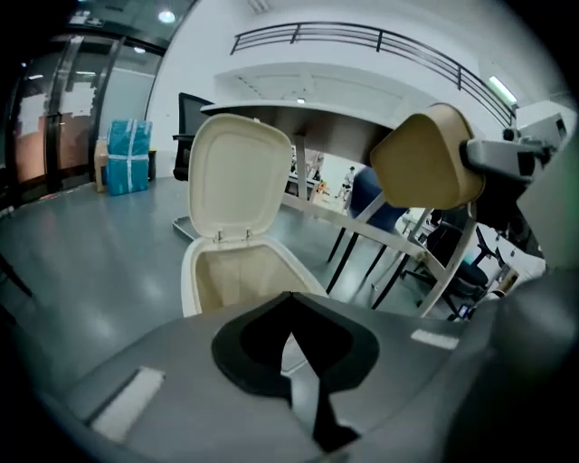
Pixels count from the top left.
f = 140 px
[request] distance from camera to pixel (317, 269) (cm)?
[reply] 97 cm.
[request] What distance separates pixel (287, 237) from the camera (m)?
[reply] 1.27 m.
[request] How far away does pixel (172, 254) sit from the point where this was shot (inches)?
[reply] 26 in.
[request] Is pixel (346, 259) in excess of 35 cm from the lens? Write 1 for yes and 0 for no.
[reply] 1
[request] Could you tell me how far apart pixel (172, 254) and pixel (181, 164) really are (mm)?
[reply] 581 mm.
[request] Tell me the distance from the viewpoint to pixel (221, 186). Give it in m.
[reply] 0.23 m.
